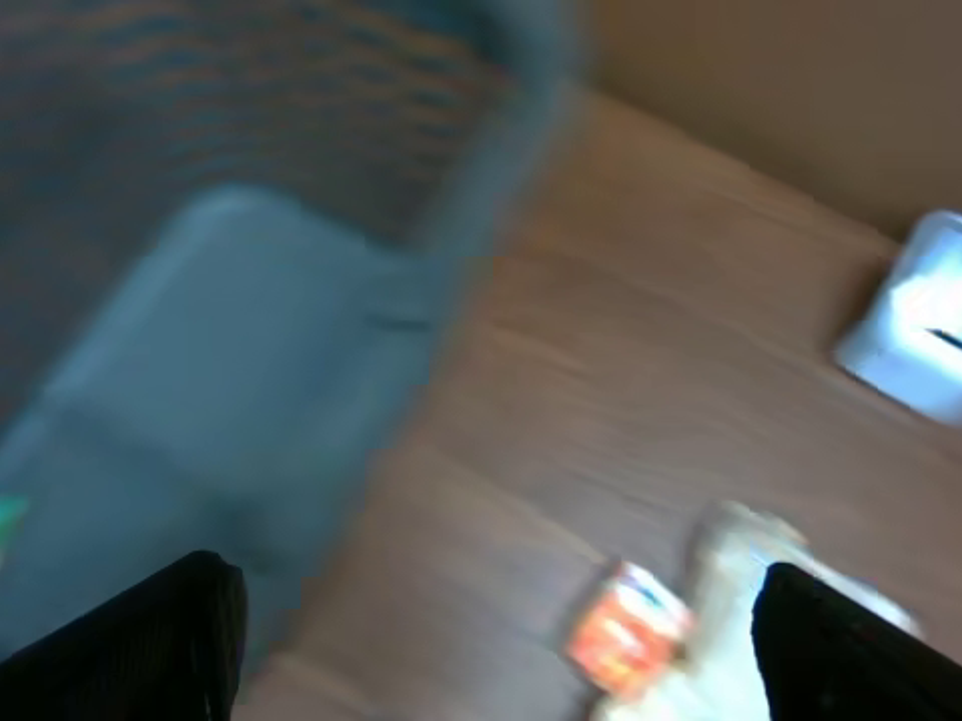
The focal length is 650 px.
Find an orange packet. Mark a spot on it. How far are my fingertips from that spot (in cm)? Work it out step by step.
Where the fingertips would meet: pixel (489, 592), depth ~ 9.5 cm
Orange packet: pixel (628, 633), depth ~ 42.7 cm
Forward = object depth - fingertip depth = 42.7 - 9.5 = 33.2 cm
Right of the fingertips ~ 8.8 cm
Down from the fingertips ~ 14.5 cm
Distance = sqrt(forward**2 + right**2 + down**2) = sqrt(33.2**2 + 8.8**2 + 14.5**2) = 37.3 cm
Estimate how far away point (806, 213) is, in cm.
58.8
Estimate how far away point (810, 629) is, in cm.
8.1
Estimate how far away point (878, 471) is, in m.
0.507
